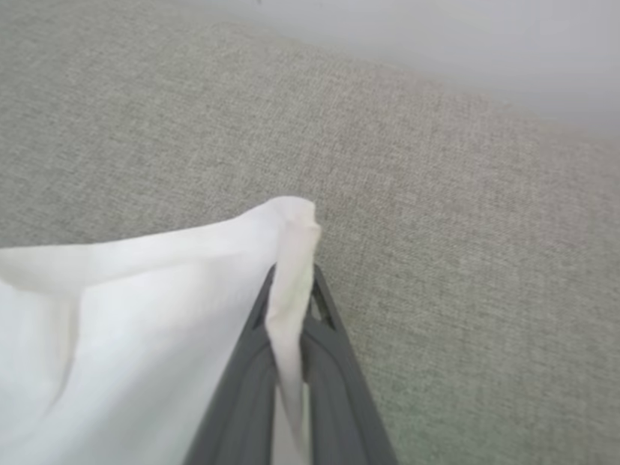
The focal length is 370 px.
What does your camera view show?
A dark gripper is pinching a piece of white fabric in front of a grey, woven-textured surface, with a pale blurred area at the top right.
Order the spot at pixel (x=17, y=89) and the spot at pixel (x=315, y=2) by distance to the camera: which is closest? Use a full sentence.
Between the spot at pixel (x=17, y=89) and the spot at pixel (x=315, y=2), the lens is nearest to the spot at pixel (x=17, y=89).
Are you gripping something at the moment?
Yes, it appears so.
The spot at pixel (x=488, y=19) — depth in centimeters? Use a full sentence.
From where the picture was taken, the spot at pixel (x=488, y=19) is about 27.7 cm away.
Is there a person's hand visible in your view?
No, there is no hand in view.
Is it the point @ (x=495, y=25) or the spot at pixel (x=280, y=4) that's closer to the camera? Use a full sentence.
The nearer to the camera, of the point @ (x=495, y=25) and the spot at pixel (x=280, y=4), is the point @ (x=495, y=25).
